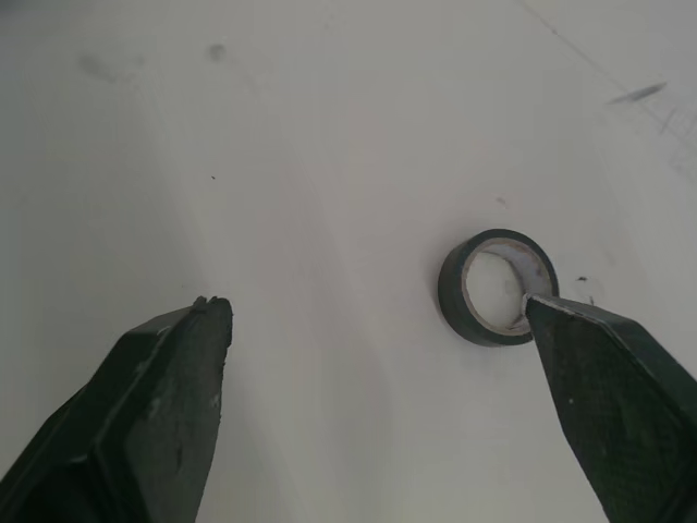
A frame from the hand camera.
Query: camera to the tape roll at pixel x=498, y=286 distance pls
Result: 192 millimetres.
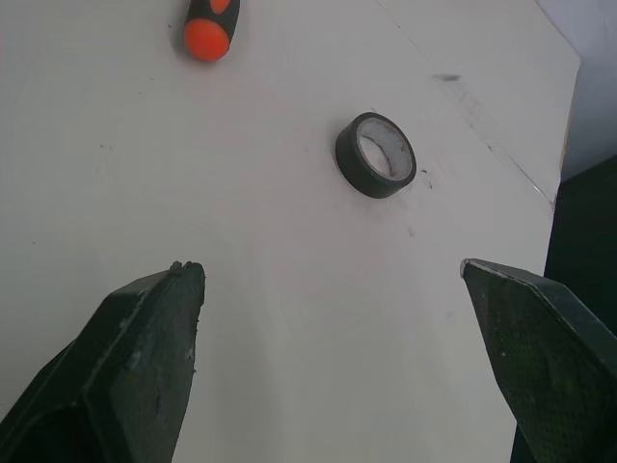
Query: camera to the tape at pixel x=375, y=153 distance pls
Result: 241 millimetres.
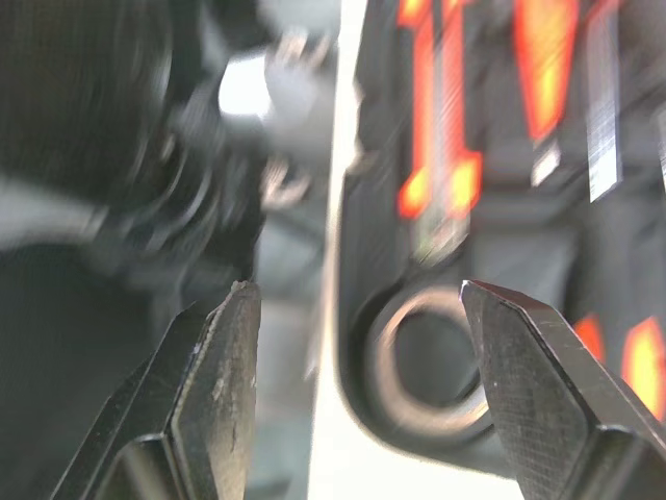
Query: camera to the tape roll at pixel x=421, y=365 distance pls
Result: 153 millimetres.
